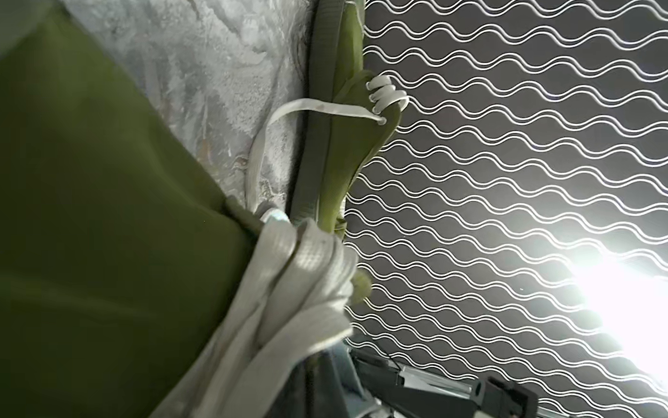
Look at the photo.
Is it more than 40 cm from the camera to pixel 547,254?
Yes.
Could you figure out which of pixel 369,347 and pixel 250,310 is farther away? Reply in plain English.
Pixel 369,347 is further away.
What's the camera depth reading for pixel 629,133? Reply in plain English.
Approximately 56.8 cm.
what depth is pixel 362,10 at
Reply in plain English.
It's about 33.5 cm away.
